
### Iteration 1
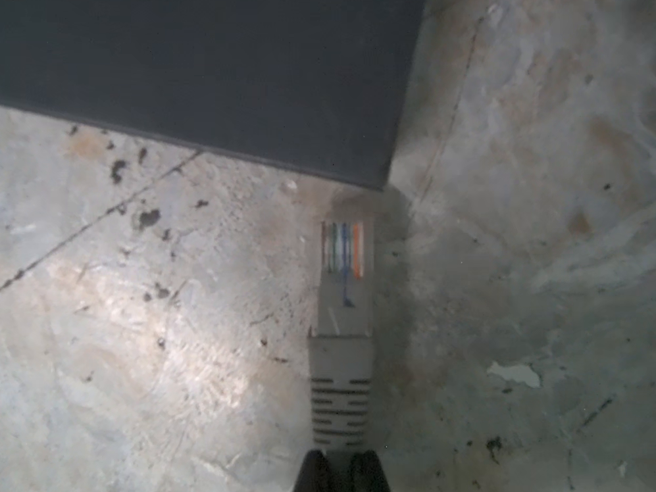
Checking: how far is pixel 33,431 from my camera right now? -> about 11 cm

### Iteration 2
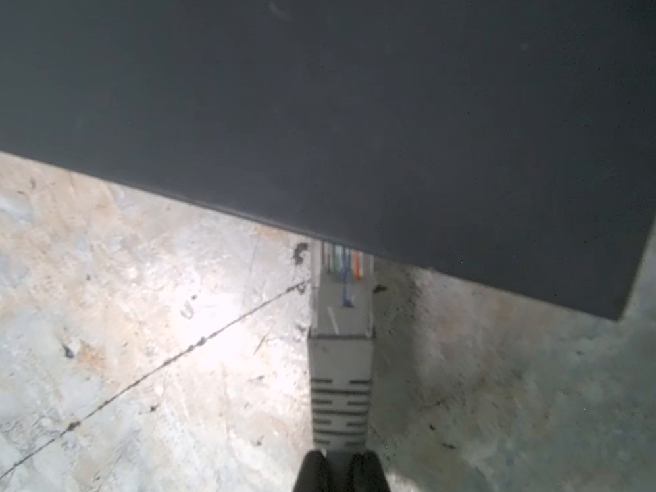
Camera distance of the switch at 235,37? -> about 7 cm
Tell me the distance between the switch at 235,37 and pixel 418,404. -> about 8 cm
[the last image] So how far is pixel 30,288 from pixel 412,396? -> about 10 cm

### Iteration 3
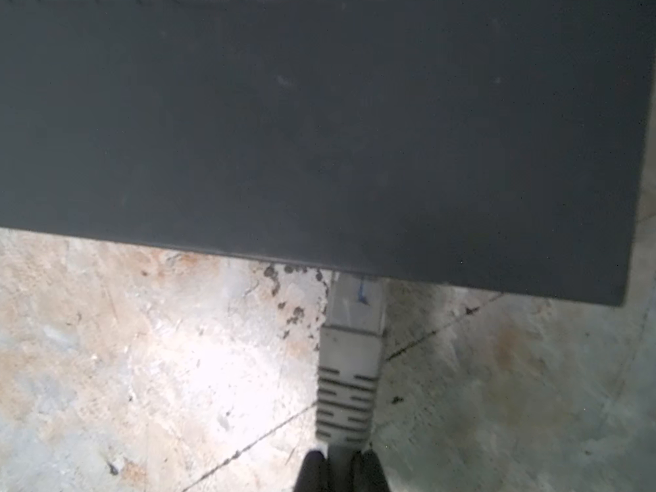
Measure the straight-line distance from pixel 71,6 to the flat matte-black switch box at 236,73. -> about 4 cm
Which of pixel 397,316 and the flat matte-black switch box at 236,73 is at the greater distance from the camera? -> pixel 397,316
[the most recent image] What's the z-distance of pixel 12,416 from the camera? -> about 14 cm

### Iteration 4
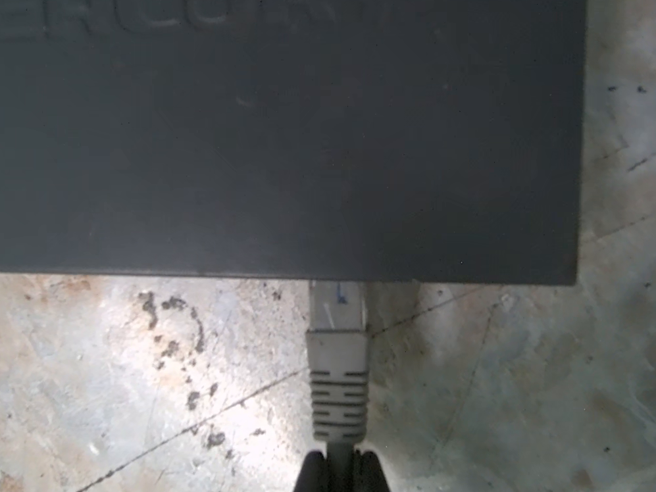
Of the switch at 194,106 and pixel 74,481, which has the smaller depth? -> the switch at 194,106
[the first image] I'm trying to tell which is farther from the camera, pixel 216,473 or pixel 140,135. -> pixel 216,473
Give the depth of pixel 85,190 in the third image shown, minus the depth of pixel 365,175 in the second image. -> 2 cm
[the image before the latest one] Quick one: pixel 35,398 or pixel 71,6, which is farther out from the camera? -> pixel 35,398
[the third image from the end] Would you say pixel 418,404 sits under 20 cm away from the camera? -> yep
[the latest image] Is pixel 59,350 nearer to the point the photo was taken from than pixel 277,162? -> nope
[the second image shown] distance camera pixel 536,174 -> about 6 cm
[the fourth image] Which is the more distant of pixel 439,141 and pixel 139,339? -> pixel 139,339
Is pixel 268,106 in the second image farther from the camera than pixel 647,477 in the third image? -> nope
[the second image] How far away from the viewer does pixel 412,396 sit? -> about 10 cm
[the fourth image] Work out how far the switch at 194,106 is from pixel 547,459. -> about 11 cm
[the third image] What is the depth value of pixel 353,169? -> about 8 cm
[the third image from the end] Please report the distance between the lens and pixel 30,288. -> about 12 cm
